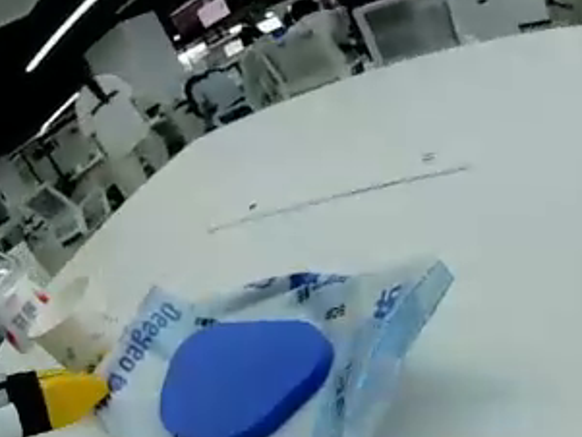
* **the surface at (109, 14) depth value:** 4778 mm
* **true distance the surface at (12, 393) to the surface at (198, 347):** 116 mm
* **farther-by the surface at (43, 55) vs the surface at (173, 389):** 4220 mm
